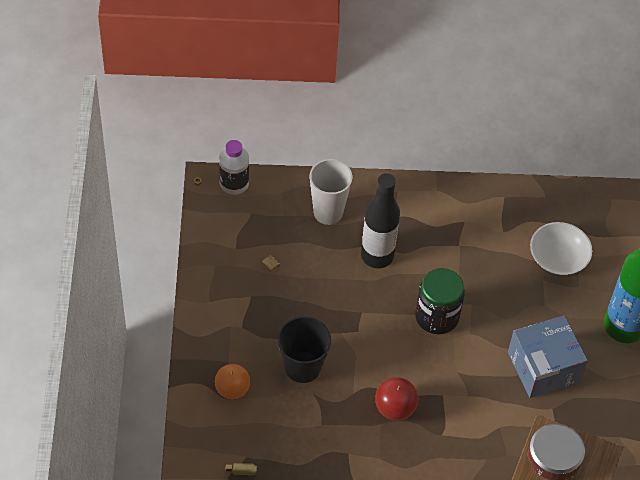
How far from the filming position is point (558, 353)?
9.216 ft

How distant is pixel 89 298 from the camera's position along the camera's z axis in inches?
115.27

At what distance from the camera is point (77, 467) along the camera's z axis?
9.328ft

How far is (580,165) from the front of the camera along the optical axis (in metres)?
3.95

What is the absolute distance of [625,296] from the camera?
9.203 feet

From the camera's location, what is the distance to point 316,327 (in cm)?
281.7

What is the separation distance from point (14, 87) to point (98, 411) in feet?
3.81

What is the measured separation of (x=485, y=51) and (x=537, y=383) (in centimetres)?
150.6

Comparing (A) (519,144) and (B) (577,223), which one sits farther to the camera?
(A) (519,144)

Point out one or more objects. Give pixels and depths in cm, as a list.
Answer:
- cup (303, 348): 287.0 cm
- bottle (381, 225): 286.3 cm

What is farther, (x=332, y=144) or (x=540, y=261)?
(x=332, y=144)

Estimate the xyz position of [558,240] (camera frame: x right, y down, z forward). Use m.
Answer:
(0.433, 0.001, 3.020)

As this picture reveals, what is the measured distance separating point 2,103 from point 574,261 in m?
1.61

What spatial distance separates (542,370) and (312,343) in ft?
1.29

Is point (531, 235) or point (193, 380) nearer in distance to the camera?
point (193, 380)

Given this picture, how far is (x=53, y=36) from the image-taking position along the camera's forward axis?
410.9 centimetres

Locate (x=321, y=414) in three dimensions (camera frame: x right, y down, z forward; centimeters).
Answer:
(0.3, 29.5, 281.5)

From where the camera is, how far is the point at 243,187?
304.6 cm
